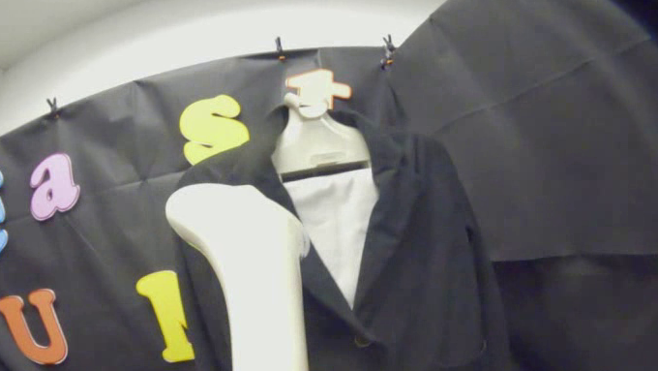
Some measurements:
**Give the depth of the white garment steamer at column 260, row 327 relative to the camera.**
10.9 centimetres

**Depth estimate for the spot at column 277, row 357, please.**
10.1 centimetres

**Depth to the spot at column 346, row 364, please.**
30.6 centimetres

